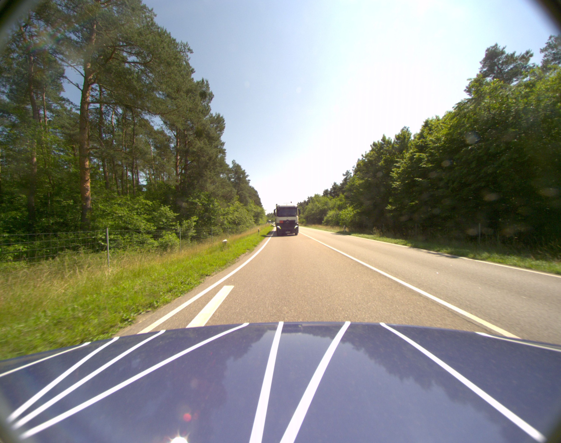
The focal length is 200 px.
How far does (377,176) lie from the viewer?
26.4 metres

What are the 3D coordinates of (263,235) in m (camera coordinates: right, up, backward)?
(-1.97, -1.36, -21.84)

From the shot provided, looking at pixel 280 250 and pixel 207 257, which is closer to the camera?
pixel 207 257

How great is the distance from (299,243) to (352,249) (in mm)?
4695

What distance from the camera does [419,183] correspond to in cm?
1723

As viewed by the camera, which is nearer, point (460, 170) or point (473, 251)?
point (473, 251)

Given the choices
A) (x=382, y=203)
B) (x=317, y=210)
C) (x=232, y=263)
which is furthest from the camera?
(x=317, y=210)

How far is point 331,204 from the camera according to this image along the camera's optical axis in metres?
60.6

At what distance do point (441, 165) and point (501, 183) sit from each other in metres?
3.23

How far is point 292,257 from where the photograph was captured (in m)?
9.20

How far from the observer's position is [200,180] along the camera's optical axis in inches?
828

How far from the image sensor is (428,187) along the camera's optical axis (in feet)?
48.7

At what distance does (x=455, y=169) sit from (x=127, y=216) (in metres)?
22.3

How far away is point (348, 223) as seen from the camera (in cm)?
3313

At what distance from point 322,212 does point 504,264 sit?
58105 mm

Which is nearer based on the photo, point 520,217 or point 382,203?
point 520,217

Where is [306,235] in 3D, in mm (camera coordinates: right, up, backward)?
(2793, -1339, -22285)

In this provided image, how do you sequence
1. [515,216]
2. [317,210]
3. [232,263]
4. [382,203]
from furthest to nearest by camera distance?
[317,210], [382,203], [515,216], [232,263]

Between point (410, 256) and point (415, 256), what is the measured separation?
0.67 feet

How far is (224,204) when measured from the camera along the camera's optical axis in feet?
87.5

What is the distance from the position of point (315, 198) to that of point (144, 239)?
5939 cm

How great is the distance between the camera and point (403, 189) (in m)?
19.1

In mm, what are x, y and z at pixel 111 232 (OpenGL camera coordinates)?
(-11649, -595, -13467)
